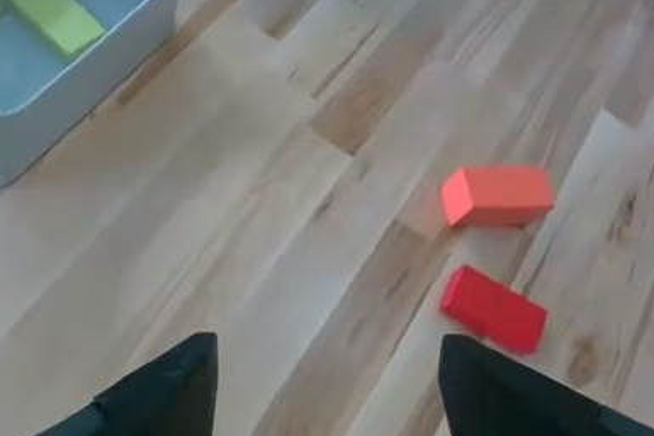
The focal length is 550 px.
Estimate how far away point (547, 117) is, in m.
0.41
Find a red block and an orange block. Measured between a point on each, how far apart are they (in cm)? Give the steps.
Red block: at (483, 304), depth ≈ 33.1 cm
Orange block: at (495, 194), depth ≈ 34.1 cm
Difference in the image plane ≈ 6.9 cm
Depth difference = 34.1 − 33.1 = 1.0 cm
Straight-line distance = √(difference in the image plane² + depth difference²) = √(6.9² + 1.0²) = 7.0 cm
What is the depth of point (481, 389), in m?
0.09
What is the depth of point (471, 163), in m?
0.38
